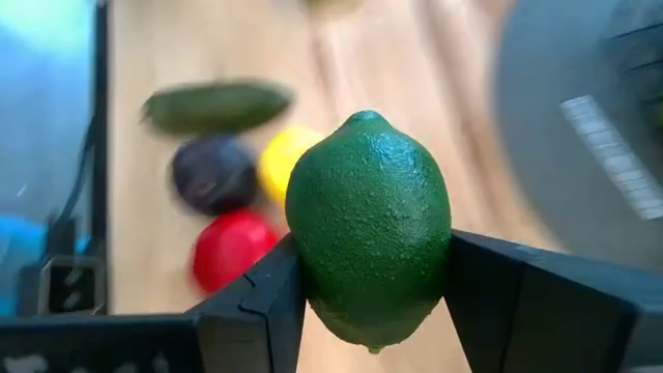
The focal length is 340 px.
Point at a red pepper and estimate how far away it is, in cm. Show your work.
Pixel: (238, 238)
Endpoints: (195, 277), (261, 219)
Span in the image = √((261 − 195)² + (277 − 219)²) = 88 px
Physical span ≈ 5.7 cm
Distance = focal length × physical span ÷ span in the image = 340 × 5.7 ÷ 88 = 22.0 cm
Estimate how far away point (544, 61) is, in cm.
26.1
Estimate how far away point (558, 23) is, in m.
0.266
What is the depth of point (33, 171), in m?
0.330
